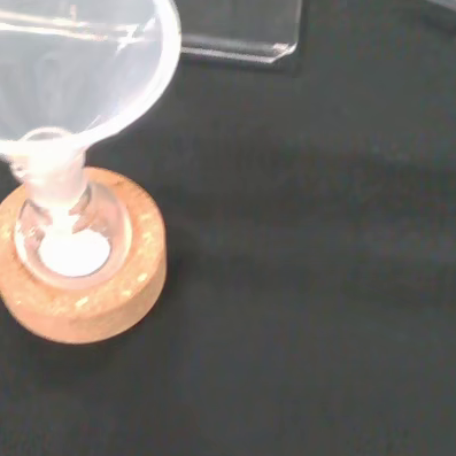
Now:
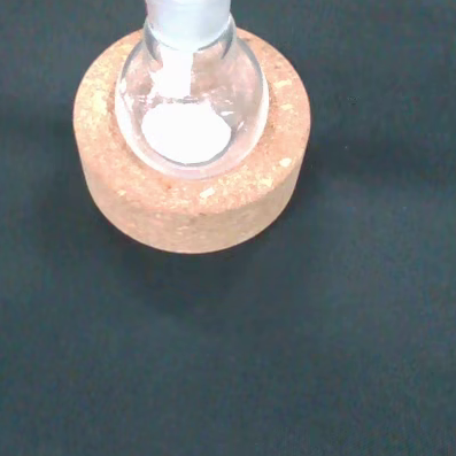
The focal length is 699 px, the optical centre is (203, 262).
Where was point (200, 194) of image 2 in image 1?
[77, 302]
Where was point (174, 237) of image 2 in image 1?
[62, 332]
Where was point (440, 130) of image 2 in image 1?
[276, 244]
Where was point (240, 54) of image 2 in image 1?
[106, 202]
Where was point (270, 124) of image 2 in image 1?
[133, 249]
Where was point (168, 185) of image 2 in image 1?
[53, 296]
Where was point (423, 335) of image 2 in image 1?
[248, 405]
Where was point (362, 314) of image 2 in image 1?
[205, 389]
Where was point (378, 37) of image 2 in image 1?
[235, 169]
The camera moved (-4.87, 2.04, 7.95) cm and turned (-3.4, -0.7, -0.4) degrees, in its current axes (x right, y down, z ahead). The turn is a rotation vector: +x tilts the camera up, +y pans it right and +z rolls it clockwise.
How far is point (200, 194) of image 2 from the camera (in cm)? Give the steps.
Match in image 1: (77, 302)
Lens distortion: small
Corrected for the turn = (77, 302) rotated by (3.4, 0.7, 0.4) degrees = (86, 260)
Parallax in x = 86 - 200 = -114 px
Pixels from centre = 86 - 203 = -117 px
Depth = (focal length · move right - pixels from centre · move ahead) / parallax = (699 · (-4.87) - (-117) · 7.95) / (-114) = (-3404.13 - (-930.15)) / (-114) = -2473.98 / (-114) = 21.7 cm
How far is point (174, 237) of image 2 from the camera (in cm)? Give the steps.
Match in image 1: (62, 332)
Lens distortion: small
Corrected for the turn = (62, 332) rotated by (3.4, 0.7, 0.4) degrees = (71, 289)
Parallax in x = 71 - 174 = -103 px
Pixels from centre = 71 - 203 = -132 px
Depth = (focal length · move right - pixels from centre · move ahead) / parallax = (699 · (-4.87) - (-132) · 7.95) / (-103) = (-3404.13 - (-1049.4)) / (-103) = -2354.73 / (-103) = 22.9 cm
